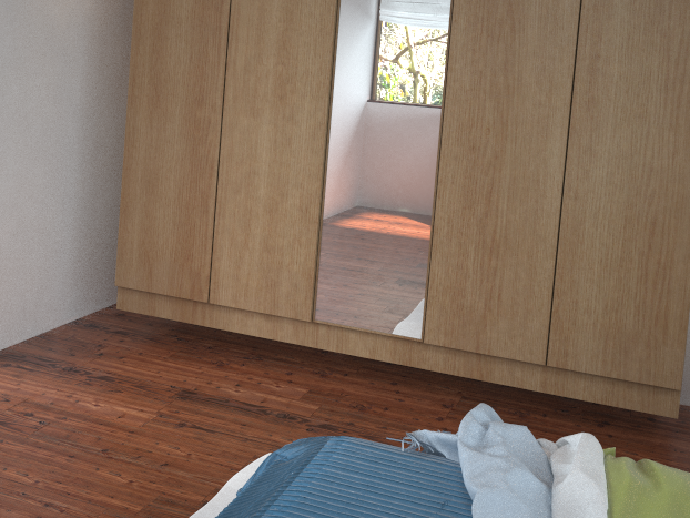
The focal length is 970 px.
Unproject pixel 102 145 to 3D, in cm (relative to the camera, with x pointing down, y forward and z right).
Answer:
(-51, 429, -109)

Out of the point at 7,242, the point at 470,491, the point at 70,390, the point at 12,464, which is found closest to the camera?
the point at 470,491

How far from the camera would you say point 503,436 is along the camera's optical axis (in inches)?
95.2

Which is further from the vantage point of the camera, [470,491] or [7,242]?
[7,242]

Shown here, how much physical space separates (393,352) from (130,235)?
1179mm

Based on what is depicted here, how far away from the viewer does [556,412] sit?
12.5 ft

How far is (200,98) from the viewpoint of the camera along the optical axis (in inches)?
150

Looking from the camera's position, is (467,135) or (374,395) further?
(374,395)

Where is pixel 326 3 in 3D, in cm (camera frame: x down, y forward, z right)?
(-96, 359, -6)

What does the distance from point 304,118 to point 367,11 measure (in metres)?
0.47

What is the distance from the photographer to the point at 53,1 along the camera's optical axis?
12.3 feet

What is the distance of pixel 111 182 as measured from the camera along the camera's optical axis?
14.5ft

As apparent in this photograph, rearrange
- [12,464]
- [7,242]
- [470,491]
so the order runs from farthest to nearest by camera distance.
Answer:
1. [7,242]
2. [12,464]
3. [470,491]

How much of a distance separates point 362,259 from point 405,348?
370mm

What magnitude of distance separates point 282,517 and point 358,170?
71.7 inches

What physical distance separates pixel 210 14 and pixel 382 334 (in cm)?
141

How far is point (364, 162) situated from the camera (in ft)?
12.0

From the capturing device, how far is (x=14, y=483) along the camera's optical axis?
9.04ft

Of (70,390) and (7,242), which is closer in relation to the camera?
(70,390)

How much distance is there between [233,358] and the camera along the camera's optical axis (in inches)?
158

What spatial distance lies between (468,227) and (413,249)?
227mm

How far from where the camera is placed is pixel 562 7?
132 inches

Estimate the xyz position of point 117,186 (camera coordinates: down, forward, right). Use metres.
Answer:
(-0.33, 4.47, -1.07)
